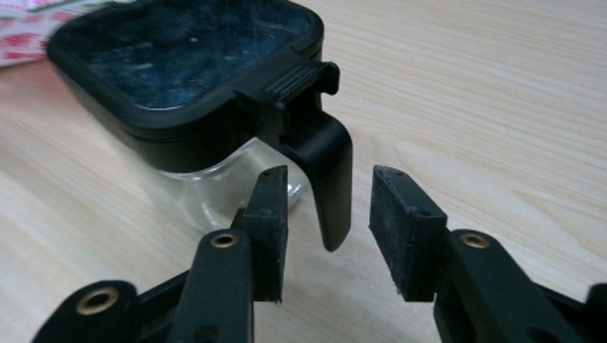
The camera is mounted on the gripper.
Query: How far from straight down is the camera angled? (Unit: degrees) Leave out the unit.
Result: 37
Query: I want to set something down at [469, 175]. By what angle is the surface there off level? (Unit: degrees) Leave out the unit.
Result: 0
